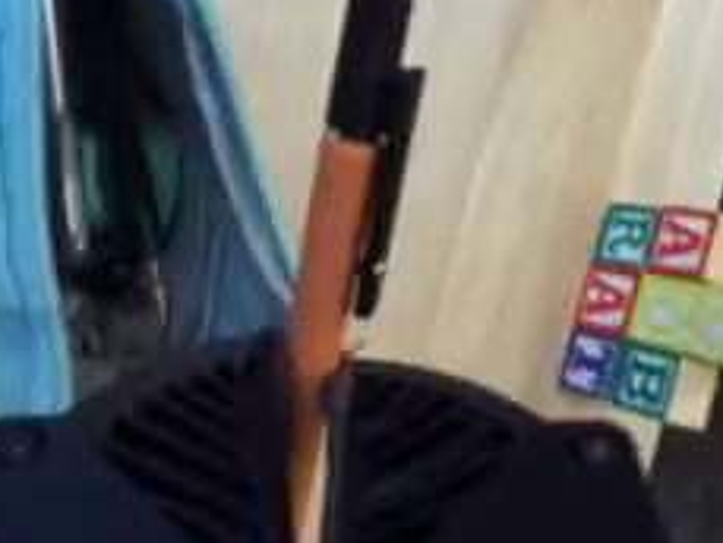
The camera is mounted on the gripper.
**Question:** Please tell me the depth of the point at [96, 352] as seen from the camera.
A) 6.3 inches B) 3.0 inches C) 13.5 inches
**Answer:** C

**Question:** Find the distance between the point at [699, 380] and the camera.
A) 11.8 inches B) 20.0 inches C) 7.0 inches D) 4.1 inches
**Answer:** B

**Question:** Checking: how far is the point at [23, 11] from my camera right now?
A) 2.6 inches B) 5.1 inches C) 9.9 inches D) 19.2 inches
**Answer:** C

